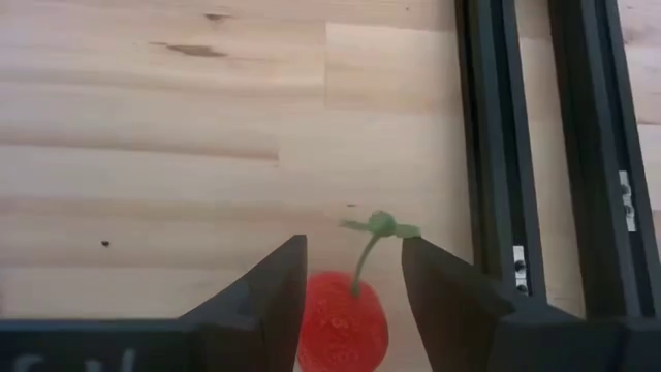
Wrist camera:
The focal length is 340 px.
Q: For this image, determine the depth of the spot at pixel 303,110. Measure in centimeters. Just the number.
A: 16.3
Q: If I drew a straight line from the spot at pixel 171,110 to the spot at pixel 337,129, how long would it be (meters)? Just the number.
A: 0.078
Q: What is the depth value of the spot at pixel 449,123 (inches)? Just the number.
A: 6.7
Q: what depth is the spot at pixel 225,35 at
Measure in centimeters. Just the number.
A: 16.6
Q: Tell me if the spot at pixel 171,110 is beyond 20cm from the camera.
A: no
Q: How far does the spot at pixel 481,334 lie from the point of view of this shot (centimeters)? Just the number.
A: 6.3
